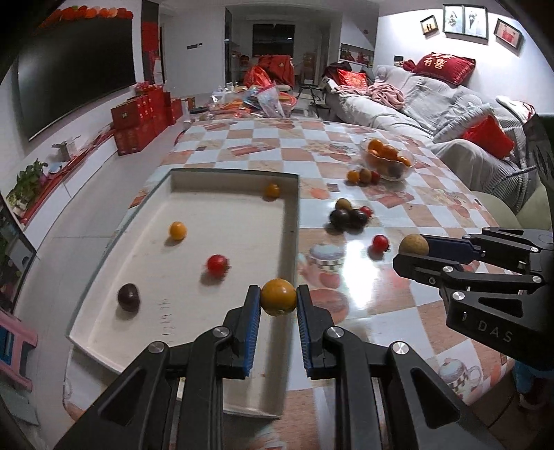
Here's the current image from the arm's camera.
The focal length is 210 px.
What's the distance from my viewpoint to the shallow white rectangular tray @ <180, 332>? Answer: 165mm
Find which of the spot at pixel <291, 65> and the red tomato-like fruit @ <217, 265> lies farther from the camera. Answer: the spot at pixel <291, 65>
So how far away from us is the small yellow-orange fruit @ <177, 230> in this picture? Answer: 232mm
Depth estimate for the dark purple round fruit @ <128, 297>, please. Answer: 161mm
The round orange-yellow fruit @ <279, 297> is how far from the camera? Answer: 111mm
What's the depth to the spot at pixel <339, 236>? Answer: 267mm
